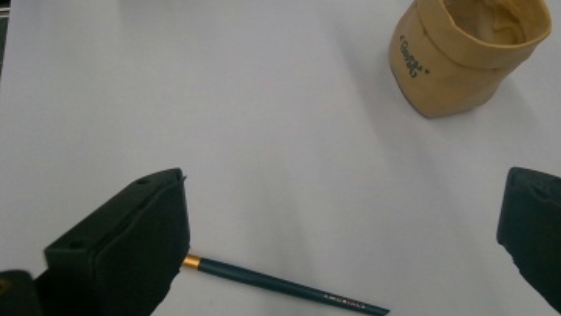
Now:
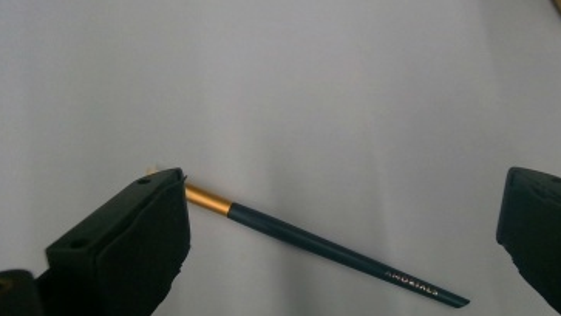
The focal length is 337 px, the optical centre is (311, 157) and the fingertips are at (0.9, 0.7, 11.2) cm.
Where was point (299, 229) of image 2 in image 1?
[256, 272]
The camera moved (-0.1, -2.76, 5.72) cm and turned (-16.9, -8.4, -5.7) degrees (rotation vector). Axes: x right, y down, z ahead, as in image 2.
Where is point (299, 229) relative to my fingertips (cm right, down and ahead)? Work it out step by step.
Same point in image 1: (256, 272)
Lens distortion: small
With the camera's turn undone = (256, 272) rotated by (16.9, 8.4, 5.7) degrees = (302, 164)
Shift in y = 164 - 229 = -65 px
Pixels from centre = 164 - 157 = 7 px
Depth = (focal length * move down - pixels from centre * move ahead) / shift = (337 * (-2.76) - 7 * 5.72) / (-65) = (-930.12 - 40.04) / (-65) = -970.16 / (-65) = 14.9 cm
Right of the camera = (x - centre x) * depth / focal length = (299 - 311) * 14.9 / 337 = -0.5 cm
Down from the camera = (y - centre y) * depth / focal length = (229 - 157) * 14.9 / 337 = 3.2 cm
From the fingertips = (right, down, depth) - fingertips = (-0.5, 3.2, 14.9) - (0.9, 0.7, 11.2) = (-1.4, 2.5, 3.7) cm
Is that point where the fingertips would close? no
